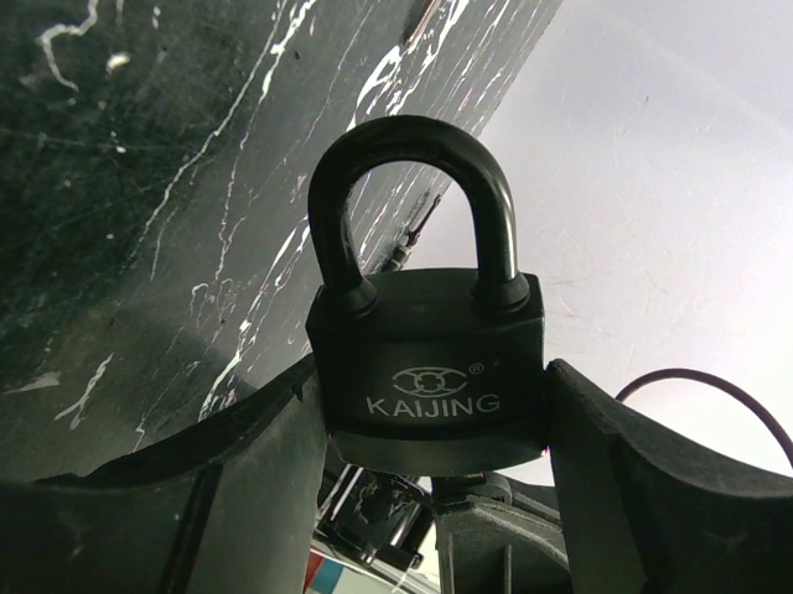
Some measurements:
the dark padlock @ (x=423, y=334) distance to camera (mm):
111
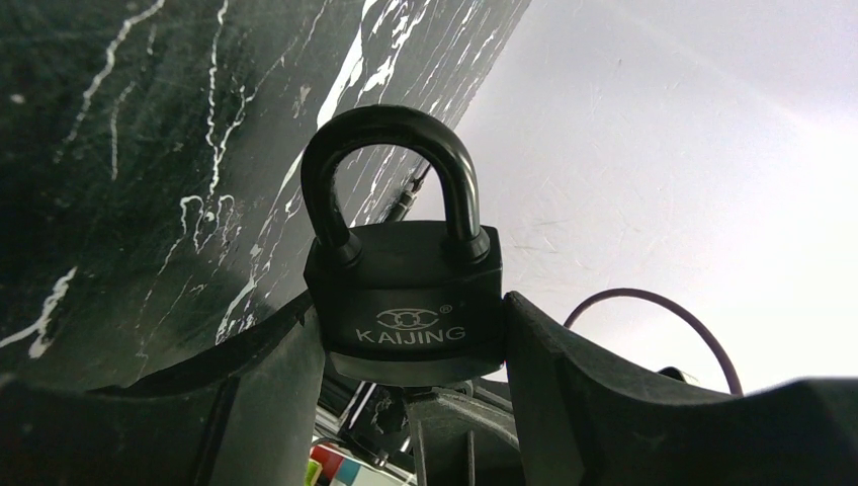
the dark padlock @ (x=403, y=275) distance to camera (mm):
113
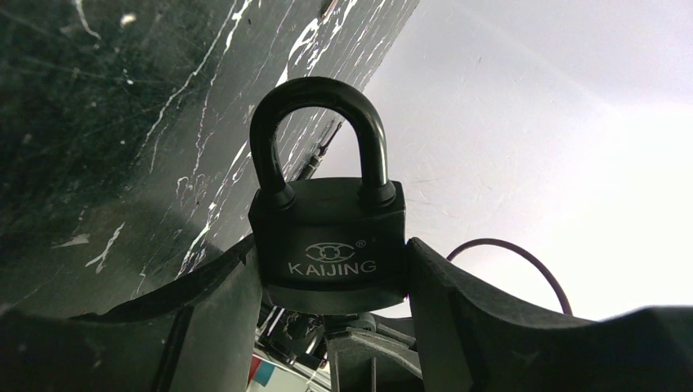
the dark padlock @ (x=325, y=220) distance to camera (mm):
112
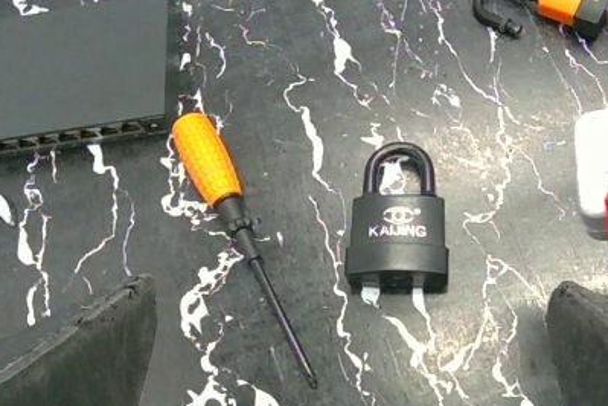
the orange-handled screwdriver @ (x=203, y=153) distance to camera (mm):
398
